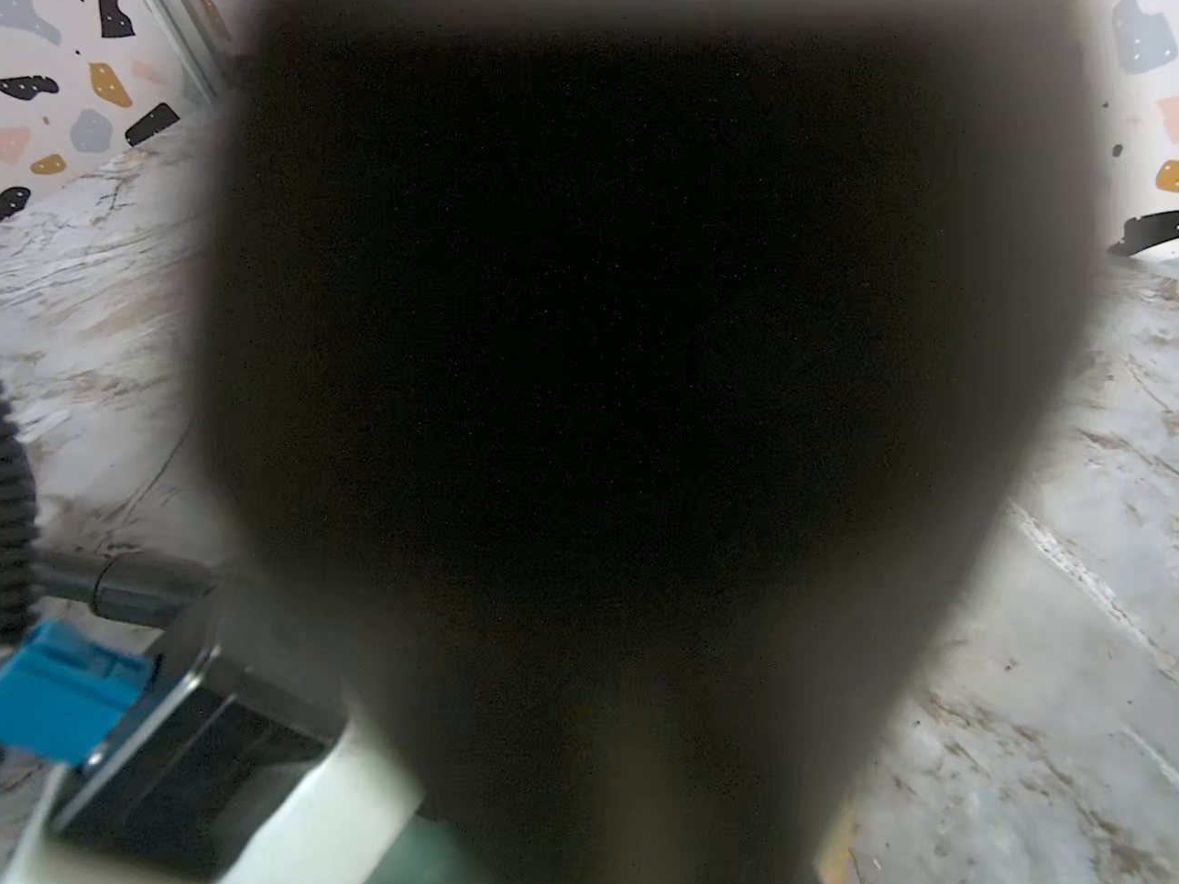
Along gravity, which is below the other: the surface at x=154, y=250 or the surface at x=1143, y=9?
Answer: The surface at x=154, y=250.
